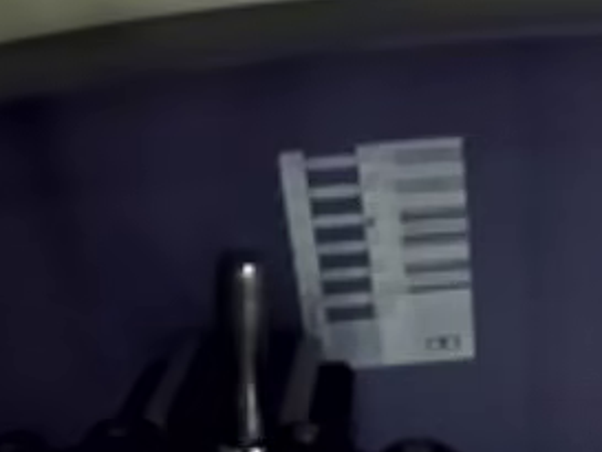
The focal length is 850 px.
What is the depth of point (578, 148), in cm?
16.2
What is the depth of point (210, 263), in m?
0.17
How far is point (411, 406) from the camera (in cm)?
18.9
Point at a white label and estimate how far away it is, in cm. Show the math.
Pixel: (375, 199)
Opposite edges: (294, 261), (467, 247)
Span in pixels = sqrt((467 - 294)^2 + (261 - 247)^2) = 174 px
Real span ≈ 3.5 cm
Depth = focal length * real span / span in pixels = 850 * 3.5 / 174 = 17.1 cm
